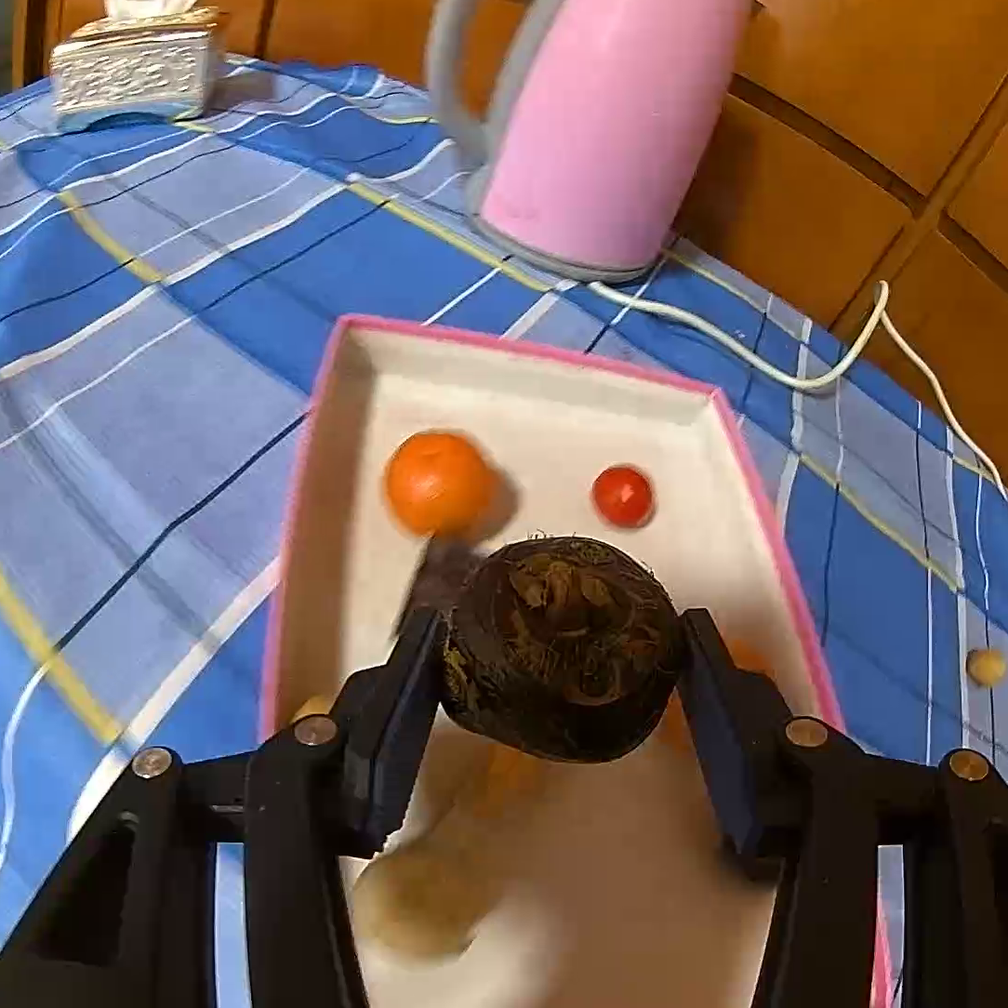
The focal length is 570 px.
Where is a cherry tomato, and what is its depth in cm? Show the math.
Location: (621, 490)
Endpoints: (592, 496), (653, 496)
Size in pixels = 653 − 592 = 61 px
Physical size ≈ 2.4 cm
Depth = focal length × physical size / size in pixels = 570 × 2.4 / 61 = 22.4 cm
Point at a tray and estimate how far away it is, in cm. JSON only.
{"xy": [621, 919], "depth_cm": 13.7}
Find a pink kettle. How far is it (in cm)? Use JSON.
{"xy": [590, 138], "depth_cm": 28.5}
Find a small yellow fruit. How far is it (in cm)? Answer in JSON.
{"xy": [983, 663], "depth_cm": 26.8}
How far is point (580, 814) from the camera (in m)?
0.158
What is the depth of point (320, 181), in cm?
33.9
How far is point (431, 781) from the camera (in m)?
0.150
